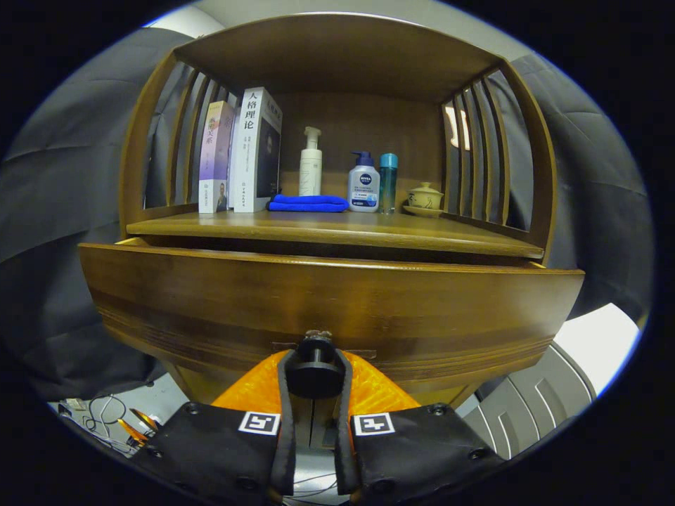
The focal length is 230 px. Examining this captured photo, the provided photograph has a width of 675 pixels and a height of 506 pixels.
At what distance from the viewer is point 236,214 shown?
1.011 ft

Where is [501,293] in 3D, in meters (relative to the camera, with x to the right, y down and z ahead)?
(0.124, 0.033, 0.138)

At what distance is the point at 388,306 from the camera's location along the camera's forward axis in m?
0.140

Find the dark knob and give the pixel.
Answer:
(314,357)

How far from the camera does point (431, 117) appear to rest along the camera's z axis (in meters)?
0.448

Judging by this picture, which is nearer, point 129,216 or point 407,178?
point 129,216

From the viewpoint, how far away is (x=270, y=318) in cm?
14.3

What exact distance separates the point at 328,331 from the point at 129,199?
310 mm

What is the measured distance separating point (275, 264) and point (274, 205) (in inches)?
10.34

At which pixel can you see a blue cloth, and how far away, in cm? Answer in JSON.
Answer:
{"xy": [308, 203], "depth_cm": 37.8}

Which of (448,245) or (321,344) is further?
(448,245)

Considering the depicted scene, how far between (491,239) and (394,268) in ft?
0.571

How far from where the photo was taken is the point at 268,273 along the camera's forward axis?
13.4cm

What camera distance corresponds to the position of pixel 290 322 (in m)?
0.144

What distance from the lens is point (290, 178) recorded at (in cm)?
51.2

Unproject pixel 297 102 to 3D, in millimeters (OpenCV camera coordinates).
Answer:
(-91, -436, 455)

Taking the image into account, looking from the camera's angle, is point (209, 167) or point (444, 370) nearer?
point (444, 370)

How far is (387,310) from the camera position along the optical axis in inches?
5.55

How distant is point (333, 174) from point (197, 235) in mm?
379
